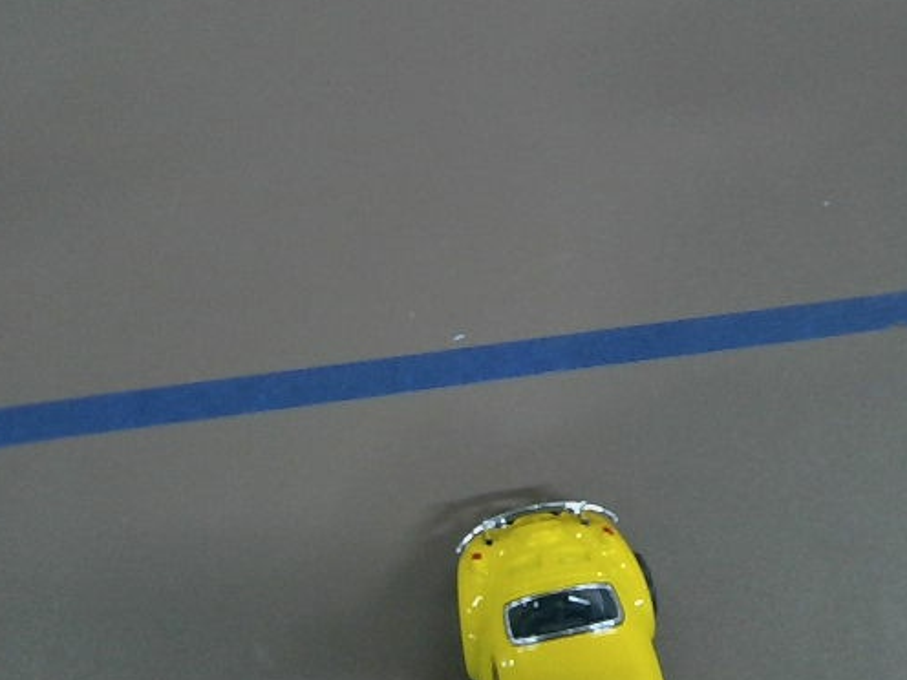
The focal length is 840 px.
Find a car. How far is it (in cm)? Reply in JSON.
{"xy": [558, 604], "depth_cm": 18.7}
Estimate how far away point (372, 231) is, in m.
0.232
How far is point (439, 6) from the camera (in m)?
0.242
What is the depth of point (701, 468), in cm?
22.7
